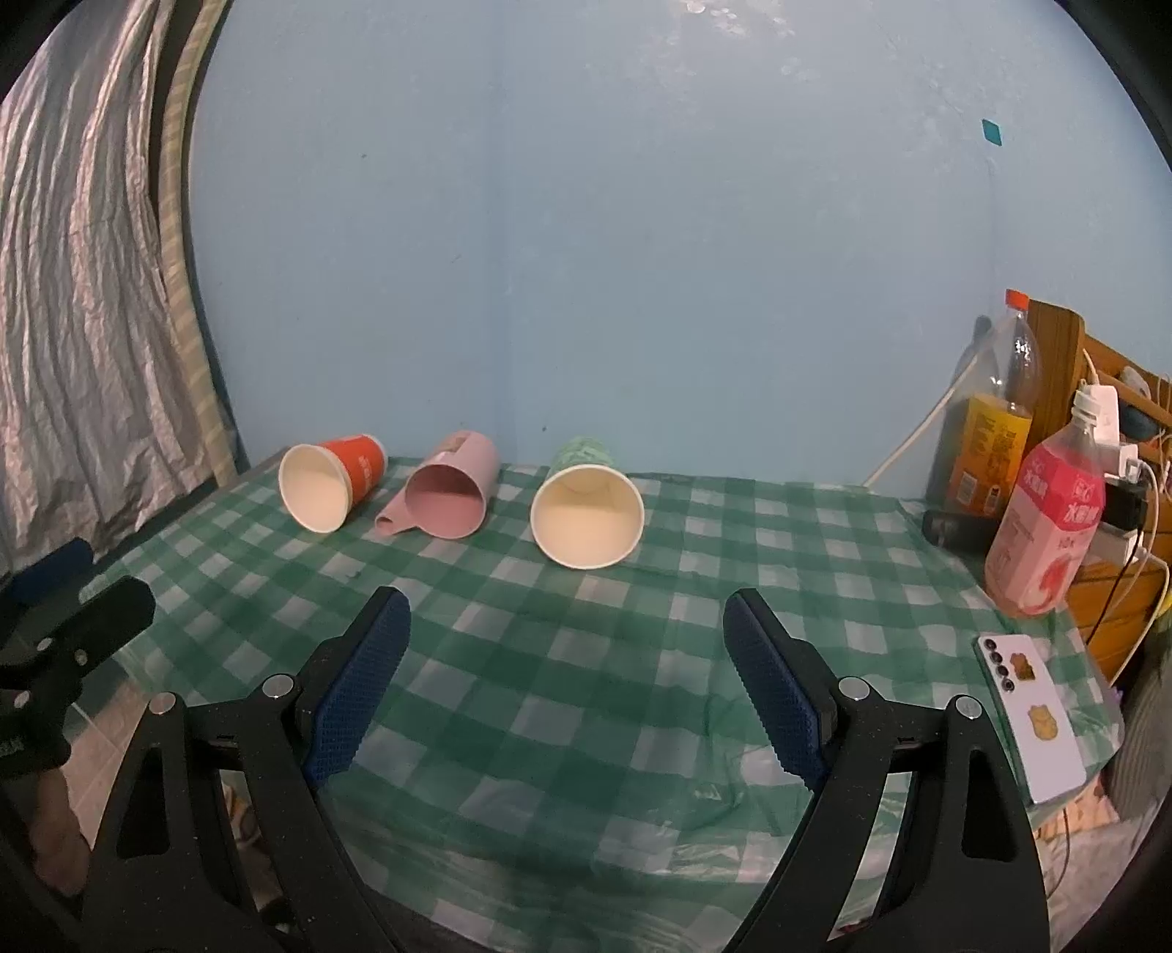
As the image shows it, is the red paper cup at [323, 481] left or right of the green patterned paper cup at [587, 511]?
A: right B: left
B
Can you confirm whether the pink handled mug is wider than 1 in?
A: Yes B: No
A
From the pink handled mug at [445, 498] to the red paper cup at [323, 481]: what is the 3D move in camera-relative left/right, up/down and forward/back?
A: right by 5.4 in / up by 0.6 in / forward by 0.1 in B: left by 5.4 in / up by 0.6 in / forward by 0.1 in
B
